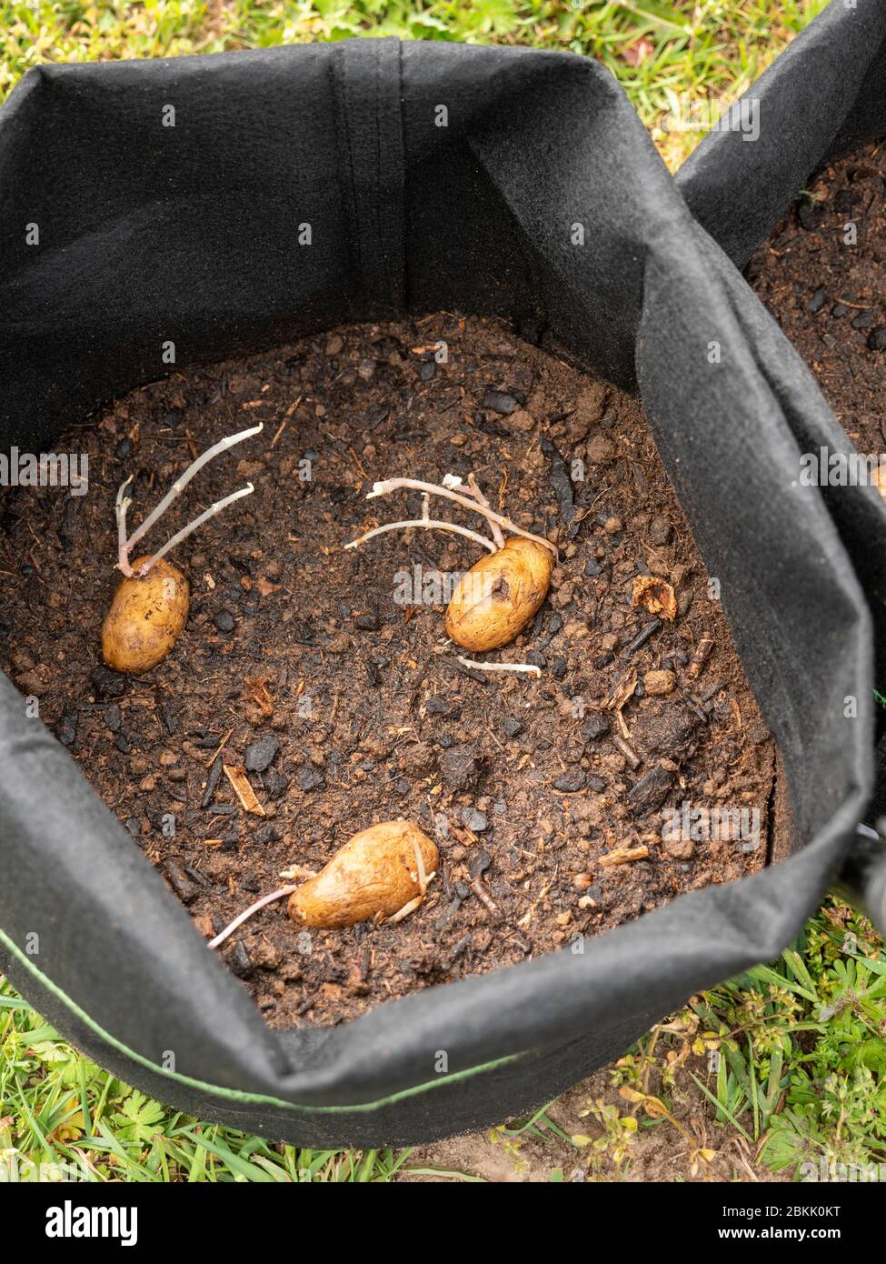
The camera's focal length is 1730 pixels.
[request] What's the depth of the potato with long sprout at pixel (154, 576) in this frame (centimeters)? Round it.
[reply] 79 centimeters
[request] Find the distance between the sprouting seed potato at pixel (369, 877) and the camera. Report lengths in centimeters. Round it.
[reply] 73 centimeters
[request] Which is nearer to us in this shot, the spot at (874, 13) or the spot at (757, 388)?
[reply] The spot at (757, 388)
